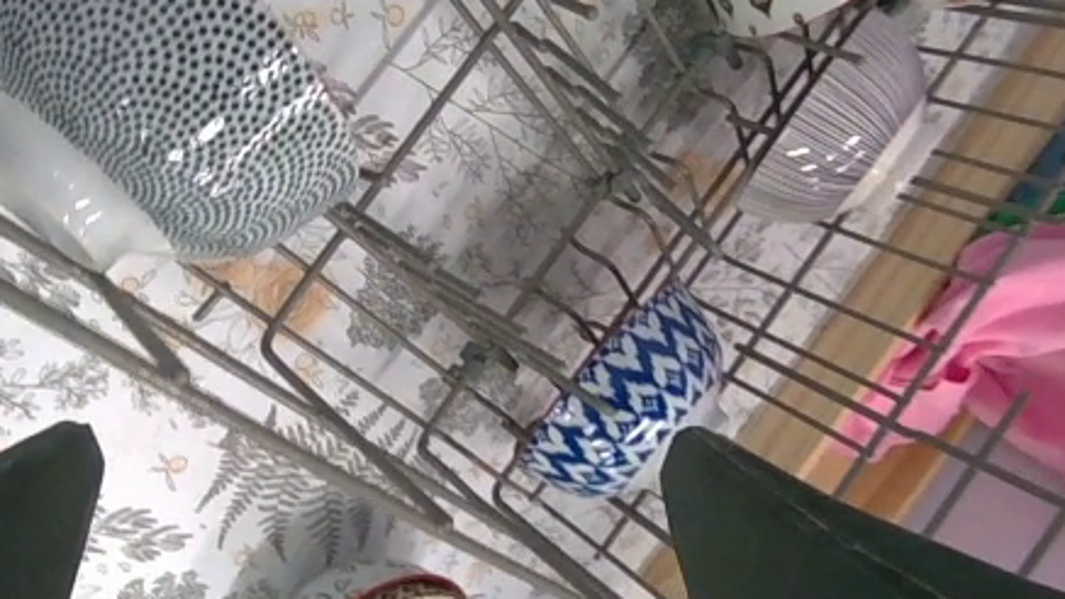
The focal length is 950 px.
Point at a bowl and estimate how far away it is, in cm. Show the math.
Location: (656, 371)
Opposite edges: (551, 484), (711, 324)
Size in pixels = sqrt((711 - 551)**2 + (484 - 324)**2) = 226 px
Physical size ~ 10.2 cm
Depth = focal length * physical size / size in pixels = 950 * 10.2 / 226 = 42.9 cm
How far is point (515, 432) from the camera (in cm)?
53.1
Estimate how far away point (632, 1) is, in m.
0.46
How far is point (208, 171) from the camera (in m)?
0.21
